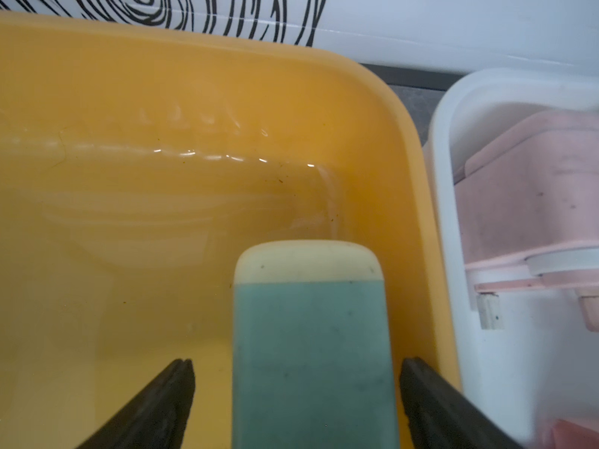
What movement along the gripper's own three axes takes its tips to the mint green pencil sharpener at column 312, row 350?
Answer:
right: 5 mm / up: 22 mm / back: 10 mm
